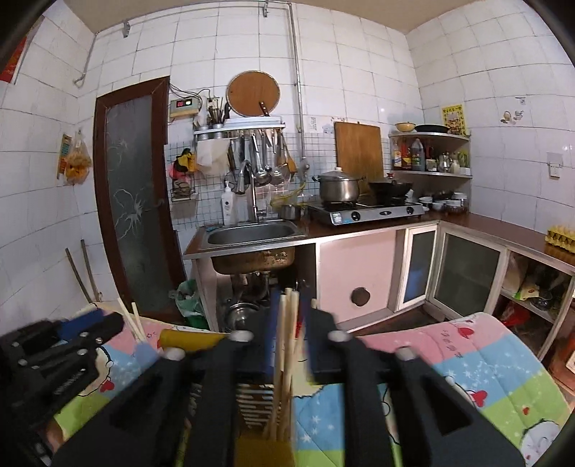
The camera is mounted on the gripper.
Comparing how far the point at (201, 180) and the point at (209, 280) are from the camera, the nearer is the point at (209, 280).
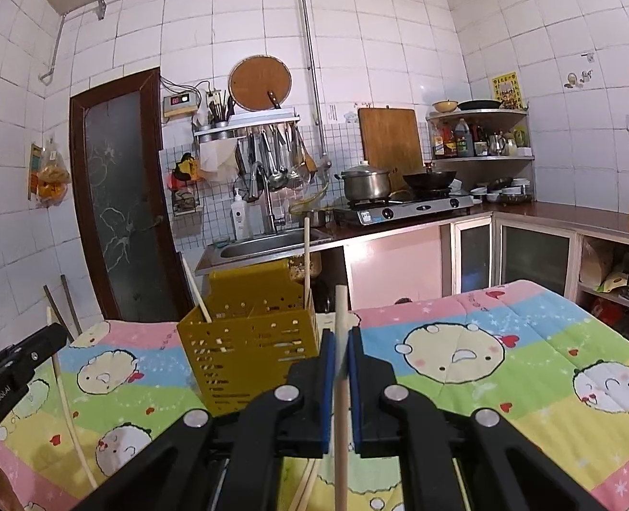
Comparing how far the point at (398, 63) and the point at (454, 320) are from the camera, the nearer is the point at (454, 320).
